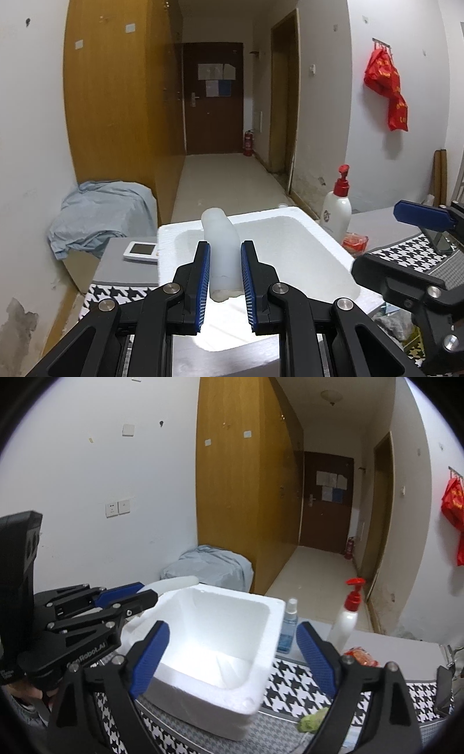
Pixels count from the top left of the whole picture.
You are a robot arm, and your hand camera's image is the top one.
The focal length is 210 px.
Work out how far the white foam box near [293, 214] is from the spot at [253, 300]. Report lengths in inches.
7.6 inches.

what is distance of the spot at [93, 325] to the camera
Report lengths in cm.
5.1 centimeters.

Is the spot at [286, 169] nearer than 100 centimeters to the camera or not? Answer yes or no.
No.

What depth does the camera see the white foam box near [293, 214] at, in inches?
10.1 inches.

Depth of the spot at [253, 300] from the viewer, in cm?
7.5 centimeters.

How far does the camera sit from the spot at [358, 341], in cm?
4.6 centimeters.

